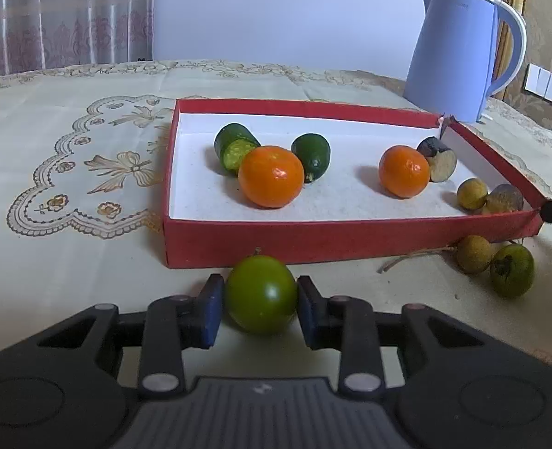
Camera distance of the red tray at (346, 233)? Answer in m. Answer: 0.184 m.
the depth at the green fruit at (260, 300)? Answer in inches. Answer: 5.4 in.
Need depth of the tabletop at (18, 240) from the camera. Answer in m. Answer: 0.174 m.
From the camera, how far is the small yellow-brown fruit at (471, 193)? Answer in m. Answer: 0.254 m.
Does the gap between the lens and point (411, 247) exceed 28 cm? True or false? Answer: False.
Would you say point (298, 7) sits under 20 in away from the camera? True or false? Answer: False.
